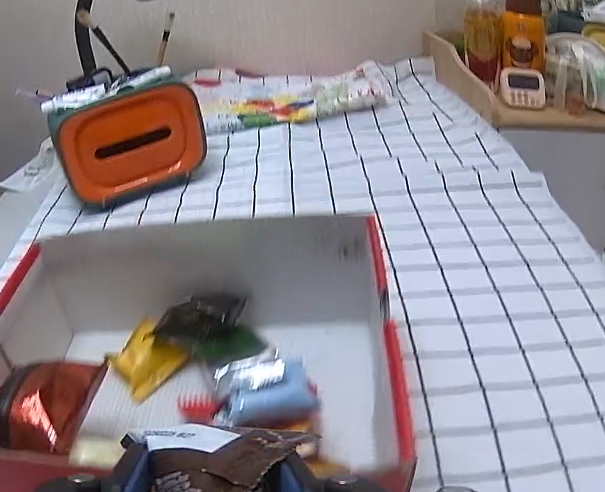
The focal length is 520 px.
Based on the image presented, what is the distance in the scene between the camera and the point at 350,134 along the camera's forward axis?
787 millimetres

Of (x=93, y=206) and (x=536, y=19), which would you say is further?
(x=536, y=19)

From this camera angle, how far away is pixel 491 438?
0.337 m

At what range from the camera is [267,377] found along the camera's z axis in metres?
0.320

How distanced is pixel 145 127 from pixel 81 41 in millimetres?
335

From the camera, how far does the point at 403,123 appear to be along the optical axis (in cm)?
79.3

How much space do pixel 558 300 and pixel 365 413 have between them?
0.232 metres

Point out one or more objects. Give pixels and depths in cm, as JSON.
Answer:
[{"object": "box", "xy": [391, 349], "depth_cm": 27.4}, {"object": "checked cloth", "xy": [502, 307], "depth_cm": 45.1}, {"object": "cluttered shelf", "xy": [565, 57], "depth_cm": 76.7}]

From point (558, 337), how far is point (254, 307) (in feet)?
0.890

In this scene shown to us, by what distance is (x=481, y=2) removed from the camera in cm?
79.5

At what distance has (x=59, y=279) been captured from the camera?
41.8cm

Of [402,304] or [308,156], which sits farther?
[308,156]

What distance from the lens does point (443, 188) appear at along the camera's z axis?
0.635 metres

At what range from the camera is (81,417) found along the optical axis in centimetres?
30.2

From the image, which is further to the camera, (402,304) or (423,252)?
(423,252)

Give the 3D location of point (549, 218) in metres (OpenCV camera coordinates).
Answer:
(0.296, -0.043, 0.571)

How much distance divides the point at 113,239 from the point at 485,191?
17.69 inches

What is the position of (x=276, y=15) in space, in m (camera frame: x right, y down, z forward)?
(-0.036, -0.467, 0.974)
